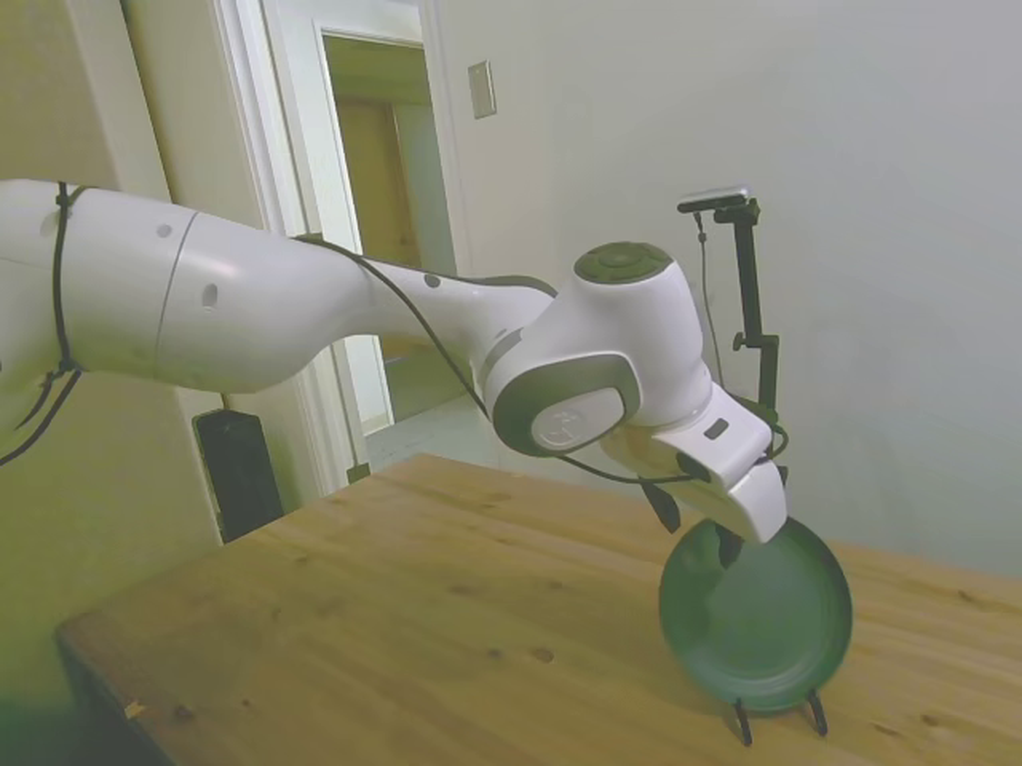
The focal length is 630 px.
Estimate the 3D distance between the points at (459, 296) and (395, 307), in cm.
5.5
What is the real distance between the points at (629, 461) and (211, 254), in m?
0.42
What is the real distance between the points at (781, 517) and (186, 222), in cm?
47.7
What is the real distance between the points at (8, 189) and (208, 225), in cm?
9.8
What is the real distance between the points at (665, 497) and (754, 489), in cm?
17.1
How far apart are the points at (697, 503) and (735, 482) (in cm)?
7.9
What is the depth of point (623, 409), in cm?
45.7
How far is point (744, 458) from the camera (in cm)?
47.5
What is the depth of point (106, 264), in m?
0.33
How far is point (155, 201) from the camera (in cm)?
37.0
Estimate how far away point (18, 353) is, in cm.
33.3
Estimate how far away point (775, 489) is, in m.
0.49
